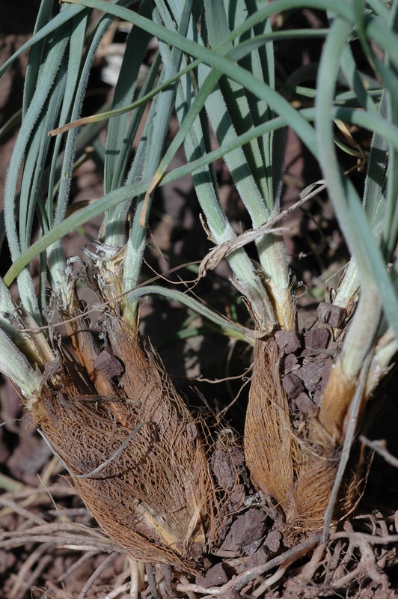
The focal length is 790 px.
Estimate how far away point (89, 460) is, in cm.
16.0
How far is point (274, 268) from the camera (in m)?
0.158
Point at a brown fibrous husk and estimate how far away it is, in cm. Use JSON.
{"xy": [153, 457], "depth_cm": 16.3}
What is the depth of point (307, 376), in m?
0.153
